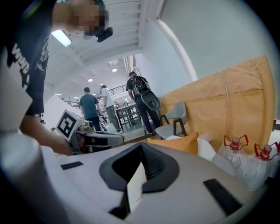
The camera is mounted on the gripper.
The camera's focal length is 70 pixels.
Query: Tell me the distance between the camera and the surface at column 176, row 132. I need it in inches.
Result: 30.2
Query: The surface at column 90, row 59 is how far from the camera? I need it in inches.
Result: 59.7
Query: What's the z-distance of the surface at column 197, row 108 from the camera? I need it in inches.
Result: 27.3
